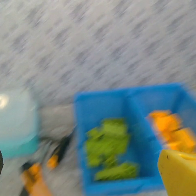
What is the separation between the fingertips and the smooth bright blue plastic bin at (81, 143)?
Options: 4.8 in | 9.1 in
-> 9.1 in
